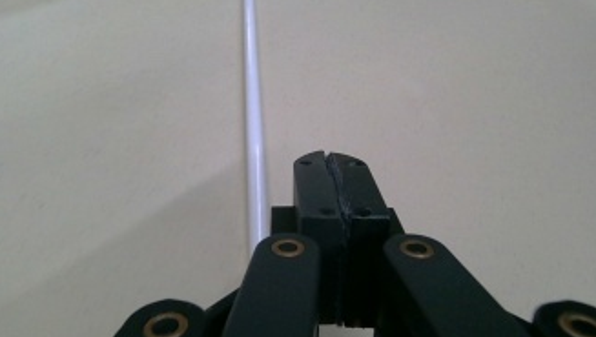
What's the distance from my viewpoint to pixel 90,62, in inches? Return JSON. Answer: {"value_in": 5.3}
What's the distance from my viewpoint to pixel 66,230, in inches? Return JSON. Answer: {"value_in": 4.3}
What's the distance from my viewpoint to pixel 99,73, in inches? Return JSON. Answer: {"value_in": 5.3}
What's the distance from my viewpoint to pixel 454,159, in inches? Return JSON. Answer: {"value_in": 6.4}
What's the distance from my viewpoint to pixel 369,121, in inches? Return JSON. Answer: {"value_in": 6.3}
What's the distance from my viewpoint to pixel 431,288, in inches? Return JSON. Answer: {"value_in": 2.5}
